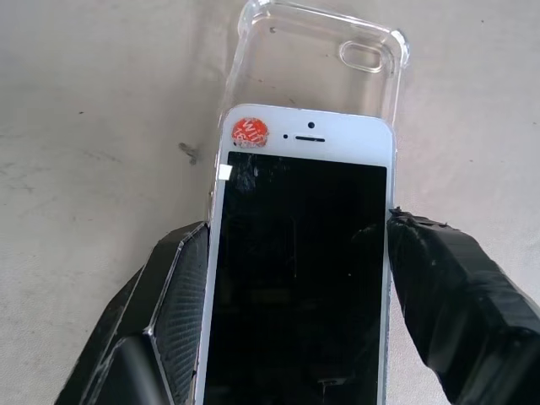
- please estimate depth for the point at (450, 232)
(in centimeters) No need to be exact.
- Its depth is about 8 centimeters.
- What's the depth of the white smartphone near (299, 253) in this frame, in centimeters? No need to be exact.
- 10 centimeters, roughly.
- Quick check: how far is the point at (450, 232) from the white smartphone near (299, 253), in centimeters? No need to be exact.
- Just about 4 centimeters.
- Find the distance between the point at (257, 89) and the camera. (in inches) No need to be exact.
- That's 4 inches.
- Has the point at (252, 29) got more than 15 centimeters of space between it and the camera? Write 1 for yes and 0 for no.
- 0
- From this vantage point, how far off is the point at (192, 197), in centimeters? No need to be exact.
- 11 centimeters from the camera.
